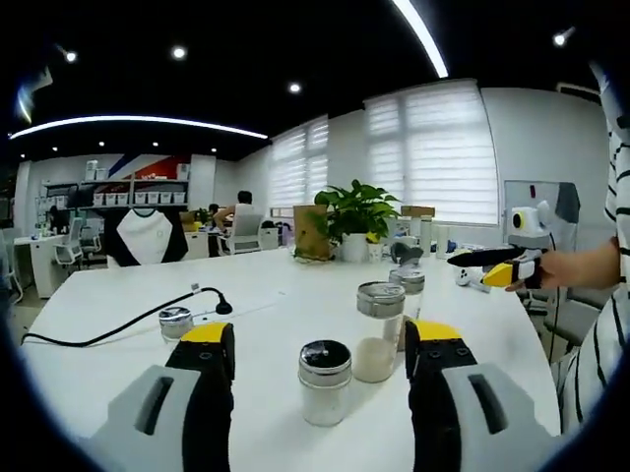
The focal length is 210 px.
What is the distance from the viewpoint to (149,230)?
74.3cm

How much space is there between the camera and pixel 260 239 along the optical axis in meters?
2.703

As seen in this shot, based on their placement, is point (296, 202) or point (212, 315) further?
point (296, 202)

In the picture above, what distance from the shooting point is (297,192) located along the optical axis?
371.6cm

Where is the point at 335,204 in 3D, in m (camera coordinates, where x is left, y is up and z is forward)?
(-0.056, 0.123, 0.863)

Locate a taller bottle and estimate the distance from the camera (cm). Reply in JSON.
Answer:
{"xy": [379, 318], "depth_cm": 19.1}

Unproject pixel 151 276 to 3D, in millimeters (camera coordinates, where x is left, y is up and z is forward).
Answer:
(588, -150, 520)

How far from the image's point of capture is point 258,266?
0.792 metres

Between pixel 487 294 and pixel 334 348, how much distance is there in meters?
0.534

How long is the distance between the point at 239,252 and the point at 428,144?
2701 millimetres

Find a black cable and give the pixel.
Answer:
(111, 332)

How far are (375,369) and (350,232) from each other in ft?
2.342

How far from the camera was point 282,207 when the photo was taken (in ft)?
13.320

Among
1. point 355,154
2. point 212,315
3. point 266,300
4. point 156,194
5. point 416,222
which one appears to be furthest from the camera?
point 156,194

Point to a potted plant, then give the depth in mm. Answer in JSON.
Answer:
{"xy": [354, 211], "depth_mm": 847}

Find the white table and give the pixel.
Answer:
(118, 305)

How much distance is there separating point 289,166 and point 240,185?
204.1cm

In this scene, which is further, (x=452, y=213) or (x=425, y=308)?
(x=452, y=213)

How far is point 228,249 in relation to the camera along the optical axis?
249.6 centimetres

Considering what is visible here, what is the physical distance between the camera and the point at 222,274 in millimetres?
643

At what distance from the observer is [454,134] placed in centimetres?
184.5
